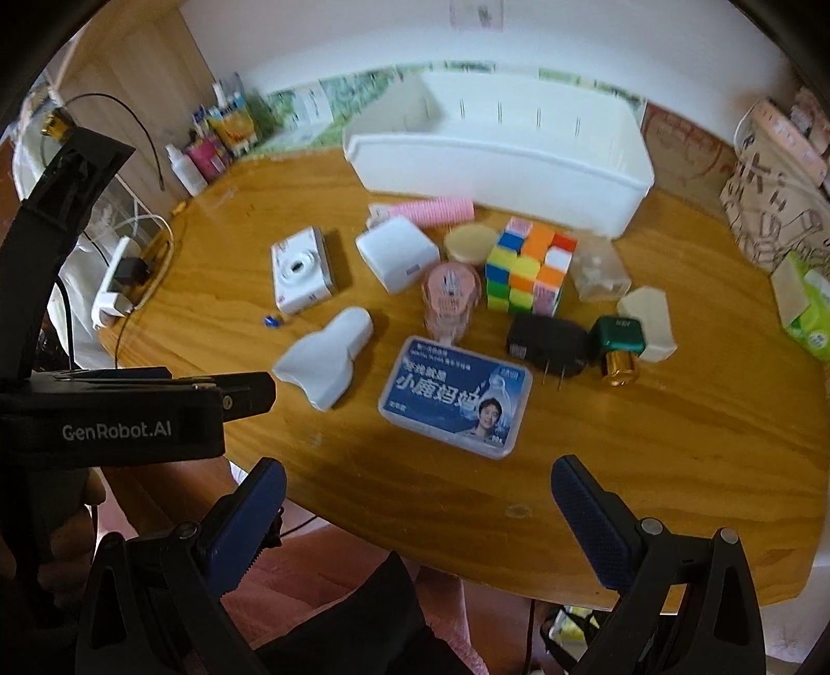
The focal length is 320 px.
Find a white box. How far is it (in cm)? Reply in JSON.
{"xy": [396, 249], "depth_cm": 25.2}
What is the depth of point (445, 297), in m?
0.241
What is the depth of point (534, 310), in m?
0.225
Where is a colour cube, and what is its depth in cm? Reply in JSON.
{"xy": [528, 263], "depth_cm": 20.0}
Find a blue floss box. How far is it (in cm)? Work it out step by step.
Location: (465, 399)
Opposite edges: (391, 374), (521, 417)
Apparent size = √((521 − 391)² + (417 − 374)²) = 137 px
Physical size ≈ 8.6 cm
Distance from the camera = focal length × physical size / apparent size = 320 × 8.6 / 137 = 20.1 cm
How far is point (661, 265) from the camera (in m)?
0.244
